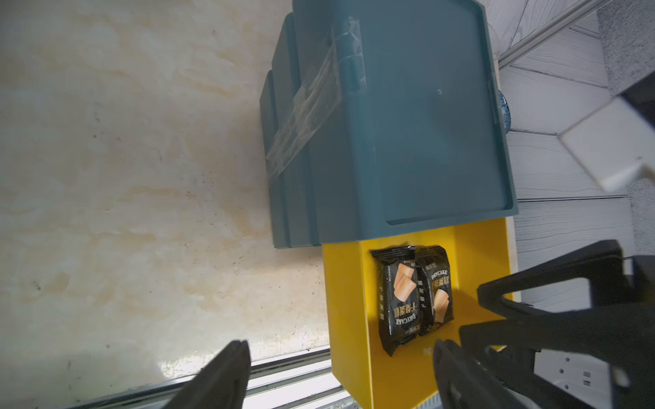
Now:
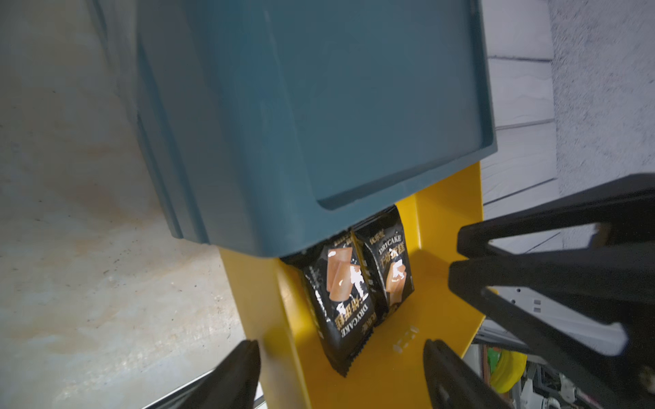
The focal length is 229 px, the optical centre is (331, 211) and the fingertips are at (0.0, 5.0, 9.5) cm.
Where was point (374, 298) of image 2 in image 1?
[422, 312]
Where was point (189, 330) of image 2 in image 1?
[269, 319]
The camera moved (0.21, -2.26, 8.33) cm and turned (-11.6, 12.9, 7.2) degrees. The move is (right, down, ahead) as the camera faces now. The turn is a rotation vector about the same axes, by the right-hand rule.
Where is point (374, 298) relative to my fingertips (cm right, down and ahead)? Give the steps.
Same point in image 1: (422, 312)
Lens distortion: small
Corrected for the turn = (422, 312) rotated by (11.6, -12.9, -7.2) degrees = (370, 249)
Shift in y = 249 - 298 = -49 px
Pixels from centre = 249 - 211 = 38 px
Depth = (focal length * move down - pixels from centre * move ahead) / shift = (229 * (-2.26) - 38 * 8.33) / (-49) = (-517.54 - 316.54) / (-49) = -834.08 / (-49) = 17.0 cm
Right of the camera ~ 3.1 cm
Down from the camera ~ 6.0 cm
Offset = (right, down, depth) - fingertips = (3.1, 6.0, 17.0) - (0.0, 5.0, 9.5) = (3.1, 1.0, 7.5) cm
Between the fingers? no
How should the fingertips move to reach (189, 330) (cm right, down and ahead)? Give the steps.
Same point in image 1: (269, 319)
Lens distortion: small
Corrected for the turn = (269, 319) rotated by (11.6, -12.9, -7.2) degrees = (228, 283)
Shift in y = 283 - 330 = -47 px
Pixels from centre = 283 - 211 = 72 px
Depth = (focal length * move down - pixels from centre * move ahead) / shift = (229 * (-2.26) - 72 * 8.33) / (-47) = (-517.54 - 599.76) / (-47) = -1117.3 / (-47) = 23.8 cm
Right of the camera ~ -14.8 cm
Down from the camera ~ 11.6 cm
Offset = (right, down, depth) - fingertips = (-14.8, 11.6, 23.8) - (0.0, 5.0, 9.5) = (-14.8, 6.6, 14.3) cm
Between the fingers? no
